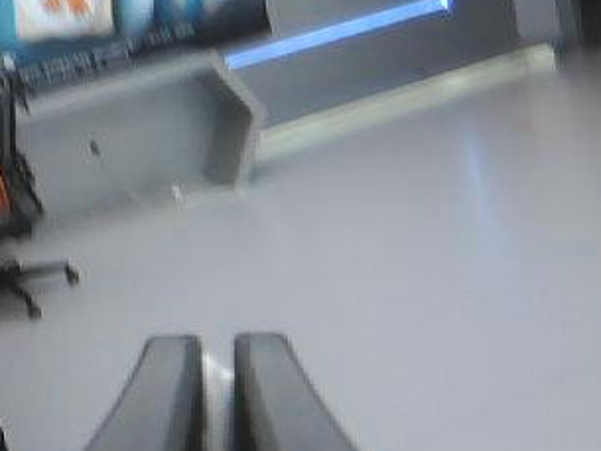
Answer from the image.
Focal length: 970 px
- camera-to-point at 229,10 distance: 5.84 m
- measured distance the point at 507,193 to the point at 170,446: 4.60 m
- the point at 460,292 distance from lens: 3.71 m
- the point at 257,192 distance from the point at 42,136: 1.24 m
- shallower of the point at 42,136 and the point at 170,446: The point at 170,446
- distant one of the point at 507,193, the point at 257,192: The point at 257,192
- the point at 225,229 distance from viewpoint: 4.96 m
